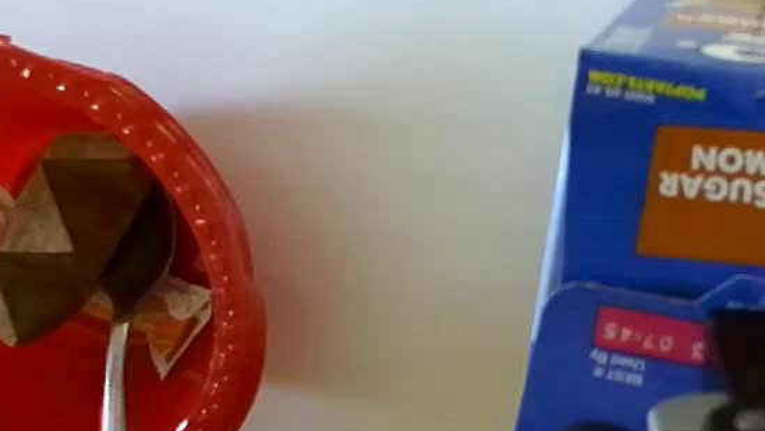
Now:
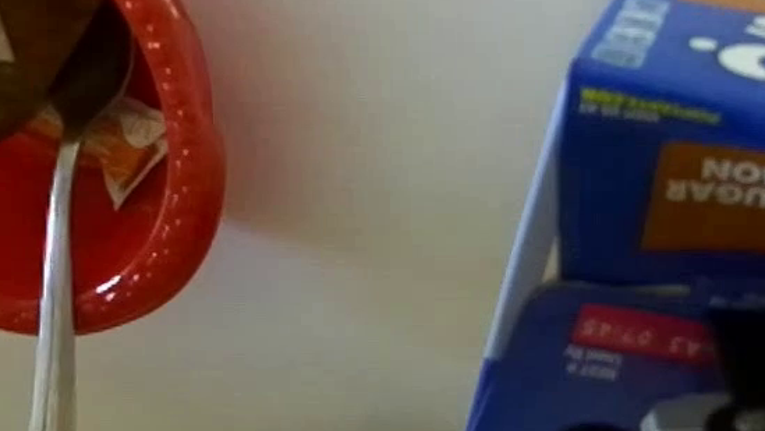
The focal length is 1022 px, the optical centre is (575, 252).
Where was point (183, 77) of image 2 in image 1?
[226, 247]
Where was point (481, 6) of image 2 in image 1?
[481, 162]
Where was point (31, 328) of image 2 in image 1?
out of view
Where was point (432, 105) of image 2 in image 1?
[444, 253]
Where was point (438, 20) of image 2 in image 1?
[444, 178]
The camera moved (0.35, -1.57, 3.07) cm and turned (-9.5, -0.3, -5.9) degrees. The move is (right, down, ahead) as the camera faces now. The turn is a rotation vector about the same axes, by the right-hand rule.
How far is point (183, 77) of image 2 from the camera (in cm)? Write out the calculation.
In image 1: (226, 247)
Lens distortion: small
Corrected for the turn = (226, 247) rotated by (9.5, 0.3, 5.9) degrees = (237, 40)
Disparity in x = 237 − 183 = 54 px
Pixels from centre = 237 − 575 = -338 px
Depth = (focal length × move right − pixels from centre × move ahead) ÷ disparity = (1022 × 0.35 − (-338) × 3.07) ÷ 54 = (357.7 − (-1037.66)) ÷ 54 = 1395.36 ÷ 54 = 25.8 cm
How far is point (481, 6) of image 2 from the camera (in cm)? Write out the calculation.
In image 1: (481, 162)
Lens distortion: small
Corrected for the turn = (481, 162) rotated by (9.5, 0.3, 5.9) degrees = (503, -22)
Disparity in y = -22 − 6 = -28 px
Pixels from centre = -22 − 252 = -274 px
Depth = (focal length × move down − pixels from centre × move ahead) ÷ disparity = (1022 × (-1.57) − (-274) × 3.07) ÷ (-28) = (-1604.54 − (-841.18)) ÷ (-28) = -763.36 ÷ (-28) = 27.3 cm
